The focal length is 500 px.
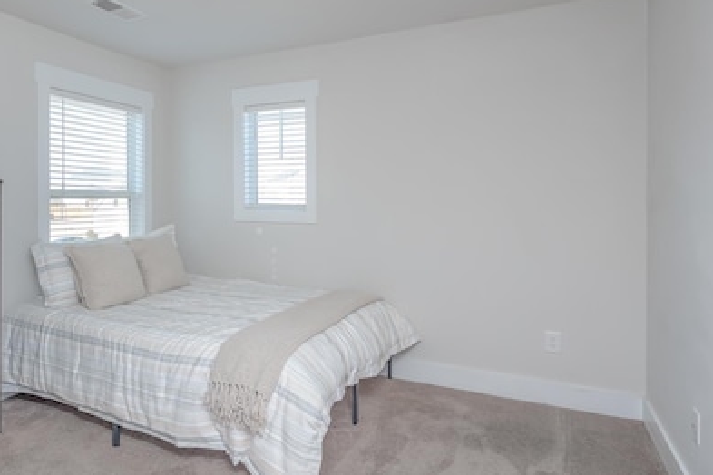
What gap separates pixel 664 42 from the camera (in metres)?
2.56

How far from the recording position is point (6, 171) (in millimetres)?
2960

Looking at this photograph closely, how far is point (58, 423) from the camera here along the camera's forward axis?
2.74m

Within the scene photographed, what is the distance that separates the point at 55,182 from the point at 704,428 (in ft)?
12.5

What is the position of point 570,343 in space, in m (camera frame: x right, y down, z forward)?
(1.28, 0.63, 3.23)

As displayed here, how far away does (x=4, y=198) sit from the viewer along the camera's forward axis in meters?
2.96

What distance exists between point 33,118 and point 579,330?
375 cm

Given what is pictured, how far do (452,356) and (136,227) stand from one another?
271 centimetres

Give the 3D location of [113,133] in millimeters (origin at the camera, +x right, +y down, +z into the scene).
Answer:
(-1963, -842, 3787)

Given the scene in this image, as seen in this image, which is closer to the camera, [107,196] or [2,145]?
[2,145]

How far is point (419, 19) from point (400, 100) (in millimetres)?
546

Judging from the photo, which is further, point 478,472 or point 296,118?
point 296,118

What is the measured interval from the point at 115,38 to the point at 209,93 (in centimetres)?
88

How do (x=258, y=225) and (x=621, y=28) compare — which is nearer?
(x=621, y=28)

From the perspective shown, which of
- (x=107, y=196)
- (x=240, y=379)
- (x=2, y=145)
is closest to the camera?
(x=240, y=379)

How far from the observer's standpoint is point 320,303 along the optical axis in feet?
9.96

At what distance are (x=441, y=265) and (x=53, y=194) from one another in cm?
276

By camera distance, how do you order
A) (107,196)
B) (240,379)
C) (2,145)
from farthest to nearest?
(107,196) → (2,145) → (240,379)

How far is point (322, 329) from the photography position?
102 inches

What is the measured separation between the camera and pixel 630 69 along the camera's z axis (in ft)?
9.76

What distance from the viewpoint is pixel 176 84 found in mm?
4225

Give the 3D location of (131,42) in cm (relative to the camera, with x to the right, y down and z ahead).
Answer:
(-168, -146, 348)

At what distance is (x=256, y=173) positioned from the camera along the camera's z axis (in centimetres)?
400
